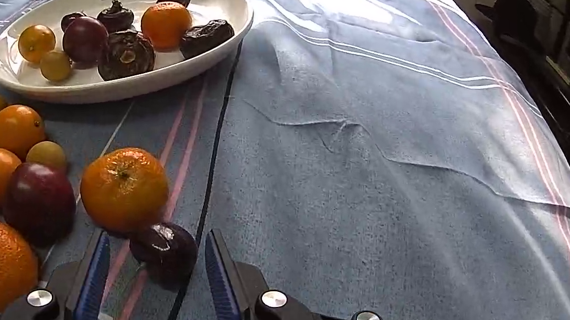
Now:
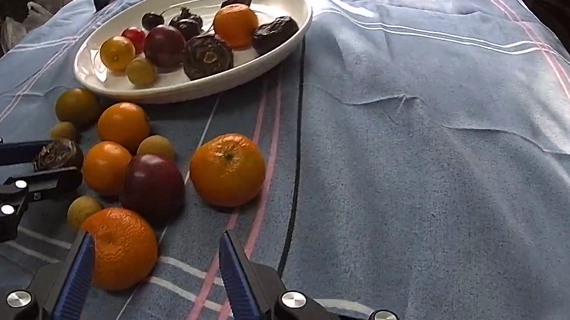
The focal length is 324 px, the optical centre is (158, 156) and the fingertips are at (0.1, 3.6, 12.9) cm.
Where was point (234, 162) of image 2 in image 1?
[129, 183]
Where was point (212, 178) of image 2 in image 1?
[103, 199]
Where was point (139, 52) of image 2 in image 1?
[58, 43]
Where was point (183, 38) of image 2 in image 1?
[107, 33]
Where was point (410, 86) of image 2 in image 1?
[352, 110]
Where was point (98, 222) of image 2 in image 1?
out of view
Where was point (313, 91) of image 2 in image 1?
[239, 106]
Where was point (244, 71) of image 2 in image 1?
[163, 75]
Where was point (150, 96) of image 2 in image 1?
[56, 95]
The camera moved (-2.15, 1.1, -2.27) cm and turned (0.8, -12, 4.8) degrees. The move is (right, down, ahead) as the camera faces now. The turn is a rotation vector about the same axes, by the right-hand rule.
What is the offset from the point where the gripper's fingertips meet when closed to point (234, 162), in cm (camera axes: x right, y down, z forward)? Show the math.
Same point in image 1: (129, 183)
Lens distortion: small
With the camera's turn undone = (129, 183) rotated by (-0.8, 12, -4.8) degrees = (200, 187)
Parallax in x = 200 - 234 = -34 px
Pixels from centre = 200 - 158 = 42 px
Depth = (focal length · move right - pixels from centre · move ahead) / parallax = (324 · (-2.15) - 42 · (-2.27)) / (-34) = (-696.6 - (-95.34)) / (-34) = -601.26 / (-34) = 17.7 cm
Right of the camera = (x - centre x) · depth / focal length = (234 - 158) · 17.7 / 324 = 4.2 cm
Down from the camera = (y - centre y) · depth / focal length = (162 - 156) · 17.7 / 324 = 0.3 cm
Offset = (right, down, depth) - fingertips = (4.2, 0.3, 17.7) - (0.1, 3.6, 12.9) = (4.1, -3.3, 4.8) cm
Between the fingers? no
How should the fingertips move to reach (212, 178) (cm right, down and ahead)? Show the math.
Same point in image 1: (103, 199)
Lens distortion: small
With the camera's turn undone = (103, 199) rotated by (-0.8, 12, -4.8) degrees = (175, 205)
Parallax in x = 175 - 212 = -37 px
Pixels from centre = 175 - 158 = 17 px
Depth = (focal length · move right - pixels from centre · move ahead) / parallax = (324 · (-2.15) - 17 · (-2.27)) / (-37) = (-696.6 - (-38.59)) / (-37) = -658.01 / (-37) = 17.8 cm
Right of the camera = (x - centre x) · depth / focal length = (212 - 158) · 17.8 / 324 = 3.0 cm
Down from the camera = (y - centre y) · depth / focal length = (178 - 156) · 17.8 / 324 = 1.2 cm
Offset = (right, down, depth) - fingertips = (3.0, 1.2, 17.8) - (0.1, 3.6, 12.9) = (2.9, -2.4, 4.9) cm
Between the fingers? no
